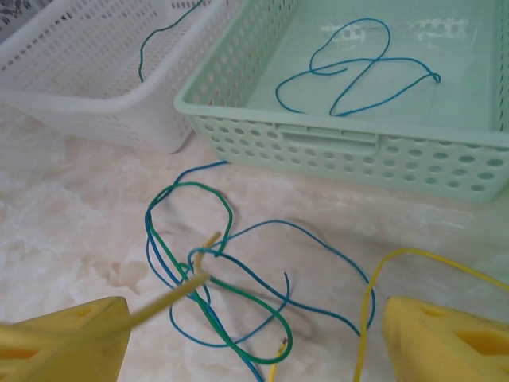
the pale green basket at (342, 147) lateral position vs fingertips: 0.06 m right
fingertip advance needed to reach the pale green basket at (342, 147): 0.15 m
